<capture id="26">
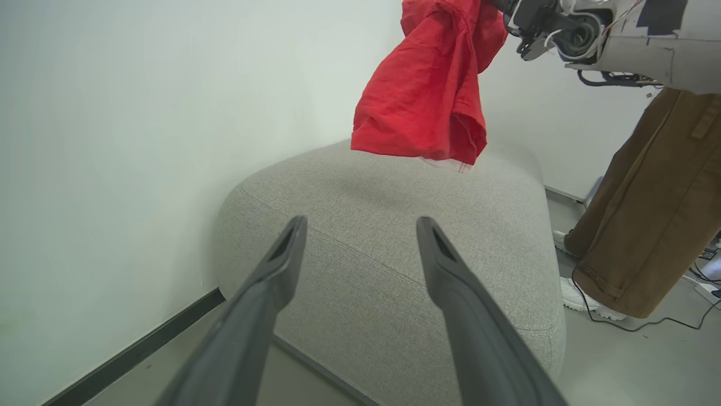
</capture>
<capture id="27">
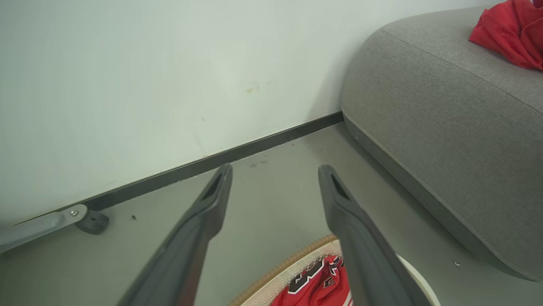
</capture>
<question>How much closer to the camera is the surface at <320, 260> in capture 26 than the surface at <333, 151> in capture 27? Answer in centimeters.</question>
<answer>27.7 cm.</answer>
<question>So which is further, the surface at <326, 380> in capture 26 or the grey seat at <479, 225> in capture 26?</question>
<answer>The surface at <326, 380> in capture 26.</answer>
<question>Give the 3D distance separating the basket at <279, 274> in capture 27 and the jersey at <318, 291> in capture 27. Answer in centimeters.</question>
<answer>8.4 cm.</answer>
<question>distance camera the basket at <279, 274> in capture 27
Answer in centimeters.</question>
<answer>30.7 cm.</answer>
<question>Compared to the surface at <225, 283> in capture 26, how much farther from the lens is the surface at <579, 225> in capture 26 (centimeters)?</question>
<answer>46.7 cm.</answer>
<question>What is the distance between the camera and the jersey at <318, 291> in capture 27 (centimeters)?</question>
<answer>33.1 cm.</answer>
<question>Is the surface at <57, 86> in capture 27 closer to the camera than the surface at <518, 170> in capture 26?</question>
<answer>Yes.</answer>
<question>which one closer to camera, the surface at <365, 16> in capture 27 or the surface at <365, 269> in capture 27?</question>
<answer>The surface at <365, 269> in capture 27.</answer>
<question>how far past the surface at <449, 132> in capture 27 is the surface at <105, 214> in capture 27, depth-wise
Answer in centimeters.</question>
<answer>15.2 cm.</answer>
